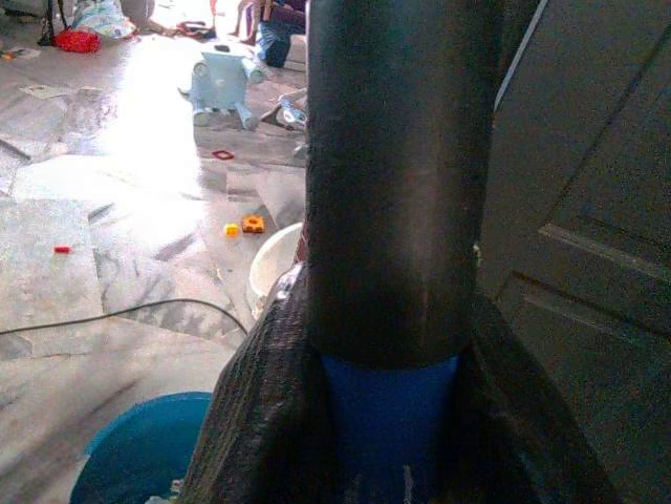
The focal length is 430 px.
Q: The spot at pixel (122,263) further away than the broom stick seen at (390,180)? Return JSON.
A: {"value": true}
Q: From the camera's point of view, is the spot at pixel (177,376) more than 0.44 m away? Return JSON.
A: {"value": true}
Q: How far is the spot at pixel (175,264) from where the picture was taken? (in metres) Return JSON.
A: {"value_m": 1.196}
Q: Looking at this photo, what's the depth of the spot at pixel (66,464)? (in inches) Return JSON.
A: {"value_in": 29.5}
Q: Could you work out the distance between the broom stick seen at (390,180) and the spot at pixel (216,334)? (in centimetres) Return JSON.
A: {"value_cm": 104.7}
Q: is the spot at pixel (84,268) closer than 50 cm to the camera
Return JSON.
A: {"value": false}
